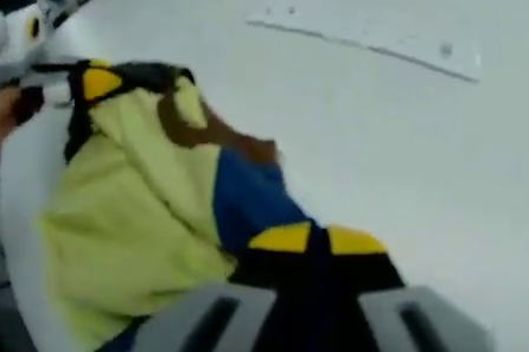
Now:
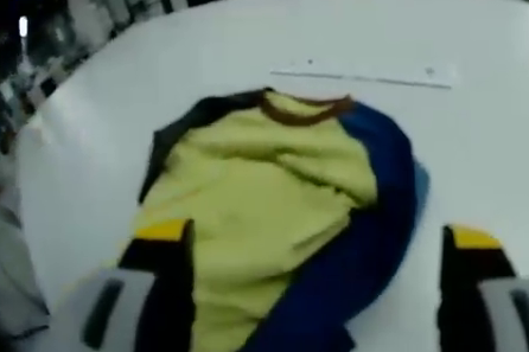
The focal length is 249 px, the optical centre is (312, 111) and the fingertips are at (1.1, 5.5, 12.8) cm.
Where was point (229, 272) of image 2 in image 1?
[88, 290]
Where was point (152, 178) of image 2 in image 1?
[78, 143]
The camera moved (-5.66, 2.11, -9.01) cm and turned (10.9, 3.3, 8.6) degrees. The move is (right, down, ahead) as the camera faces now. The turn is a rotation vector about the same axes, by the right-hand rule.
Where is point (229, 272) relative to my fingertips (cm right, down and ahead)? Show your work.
Match in image 1: (88, 290)
Lens distortion: too large to triangulate
Depth by eye ≈ 14.2 cm
Right of the camera ≈ -5.9 cm
Down from the camera ≈ 11.3 cm
Offset = (right, down, depth) − fingertips = (-5.9, 11.3, 14.2) − (1.1, 5.5, 12.8) = (-7.0, 5.8, 1.4) cm
Between the fingers? no
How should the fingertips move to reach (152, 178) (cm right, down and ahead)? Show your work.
Match in image 1: (78, 143)
Lens distortion: too large to triangulate
Depth by eye ≈ 26.2 cm
Right of the camera ≈ -20.5 cm
Down from the camera ≈ 8.6 cm
Offset = (right, down, depth) − fingertips = (-20.5, 8.6, 26.2) − (1.1, 5.5, 12.8) = (-21.6, 3.1, 13.4) cm
Between the fingers? no
